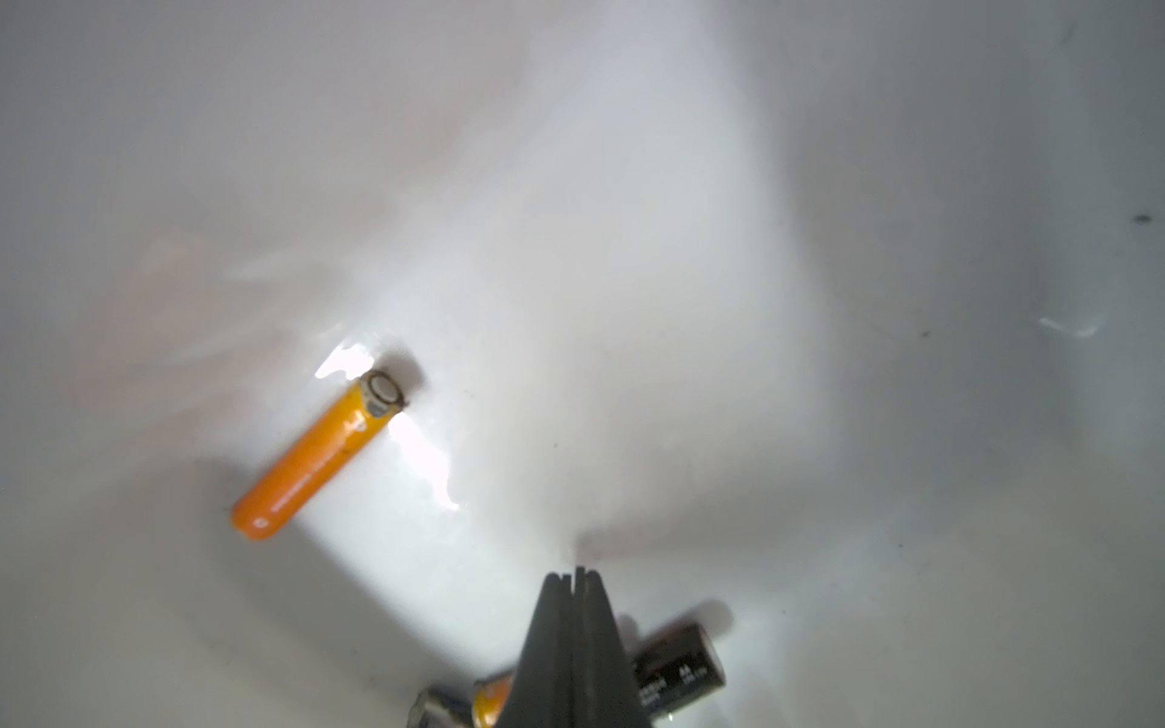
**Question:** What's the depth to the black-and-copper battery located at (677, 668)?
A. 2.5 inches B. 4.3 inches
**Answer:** B. 4.3 inches

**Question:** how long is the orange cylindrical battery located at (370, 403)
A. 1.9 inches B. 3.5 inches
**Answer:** A. 1.9 inches

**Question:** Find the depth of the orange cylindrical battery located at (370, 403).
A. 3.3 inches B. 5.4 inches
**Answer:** A. 3.3 inches

